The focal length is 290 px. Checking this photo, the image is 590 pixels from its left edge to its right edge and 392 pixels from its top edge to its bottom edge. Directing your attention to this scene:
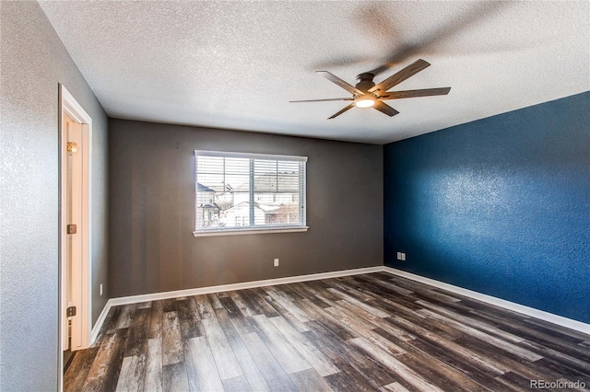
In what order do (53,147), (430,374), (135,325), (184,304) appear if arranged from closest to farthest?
(53,147), (430,374), (135,325), (184,304)

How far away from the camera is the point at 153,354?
8.54 feet

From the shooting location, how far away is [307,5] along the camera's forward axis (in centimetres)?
167

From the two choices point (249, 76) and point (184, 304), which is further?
point (184, 304)

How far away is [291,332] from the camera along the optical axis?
3043mm

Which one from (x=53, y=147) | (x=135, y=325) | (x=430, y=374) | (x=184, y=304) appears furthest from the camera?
(x=184, y=304)

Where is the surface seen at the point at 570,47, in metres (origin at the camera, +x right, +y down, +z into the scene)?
(1.99, -1.08, 2.13)

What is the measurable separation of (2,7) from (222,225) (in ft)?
11.6

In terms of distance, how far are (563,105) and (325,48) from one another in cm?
292

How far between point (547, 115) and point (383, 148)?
2745 millimetres

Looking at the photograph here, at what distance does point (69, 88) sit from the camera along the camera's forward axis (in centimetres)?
217

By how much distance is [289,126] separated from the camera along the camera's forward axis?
172 inches

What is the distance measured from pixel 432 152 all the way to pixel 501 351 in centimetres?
302

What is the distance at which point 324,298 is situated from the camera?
13.4 ft

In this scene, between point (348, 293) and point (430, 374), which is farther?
point (348, 293)

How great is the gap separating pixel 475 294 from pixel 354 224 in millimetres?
2171

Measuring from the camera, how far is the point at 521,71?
8.28 feet

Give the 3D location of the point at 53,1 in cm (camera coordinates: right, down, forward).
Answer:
(-132, -106, 160)

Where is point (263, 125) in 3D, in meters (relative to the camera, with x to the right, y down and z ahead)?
(-0.47, -1.03, 4.30)

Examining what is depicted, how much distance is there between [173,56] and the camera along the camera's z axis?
224 centimetres

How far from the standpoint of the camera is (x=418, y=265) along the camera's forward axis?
4988mm

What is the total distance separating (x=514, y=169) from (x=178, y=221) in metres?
4.51

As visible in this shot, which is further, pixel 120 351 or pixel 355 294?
pixel 355 294
